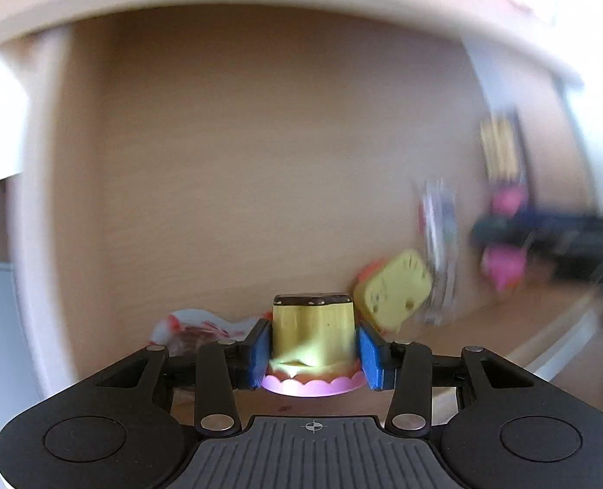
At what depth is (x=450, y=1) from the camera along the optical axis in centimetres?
14.5

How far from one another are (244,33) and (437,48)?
0.203 meters

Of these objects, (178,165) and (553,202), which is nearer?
(178,165)

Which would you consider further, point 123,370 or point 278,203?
point 278,203

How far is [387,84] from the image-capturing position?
24.2 cm

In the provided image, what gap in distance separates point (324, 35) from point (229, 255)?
0.644 ft

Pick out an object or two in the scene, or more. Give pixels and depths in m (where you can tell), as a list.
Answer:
- yellow toy cake (312, 328): 0.118 m
- clear packet (440, 246)
- yellow toy slice (394, 298)
- red-and-white wrapper (195, 332): 0.162 m
- drawer (247, 159): 0.200 m

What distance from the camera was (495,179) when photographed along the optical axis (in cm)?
26.5

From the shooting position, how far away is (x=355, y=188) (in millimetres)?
221

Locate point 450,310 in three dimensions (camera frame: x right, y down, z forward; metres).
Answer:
(0.119, 0.053, 0.233)

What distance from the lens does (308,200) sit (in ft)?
0.684

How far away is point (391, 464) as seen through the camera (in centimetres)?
4.6

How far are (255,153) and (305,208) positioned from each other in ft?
0.162

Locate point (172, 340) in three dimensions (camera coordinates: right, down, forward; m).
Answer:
(-0.070, 0.051, 0.158)

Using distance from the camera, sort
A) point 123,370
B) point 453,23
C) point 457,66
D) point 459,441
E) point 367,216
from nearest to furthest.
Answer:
point 459,441 < point 123,370 < point 453,23 < point 367,216 < point 457,66

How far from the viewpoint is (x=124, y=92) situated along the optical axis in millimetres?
177

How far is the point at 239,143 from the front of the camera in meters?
0.200

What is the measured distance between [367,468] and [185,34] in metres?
0.265
